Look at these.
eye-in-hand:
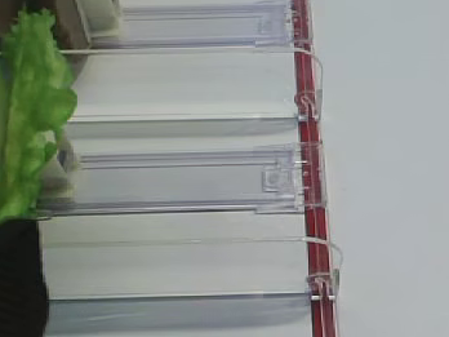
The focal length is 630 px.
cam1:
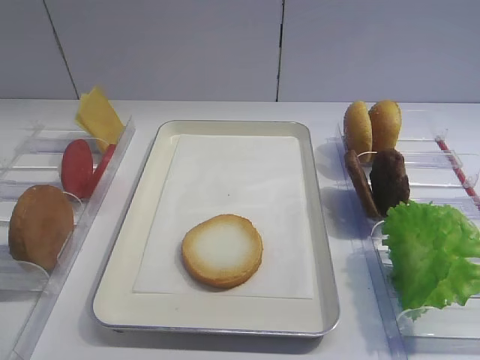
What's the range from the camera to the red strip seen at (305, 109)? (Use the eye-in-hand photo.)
0.354m
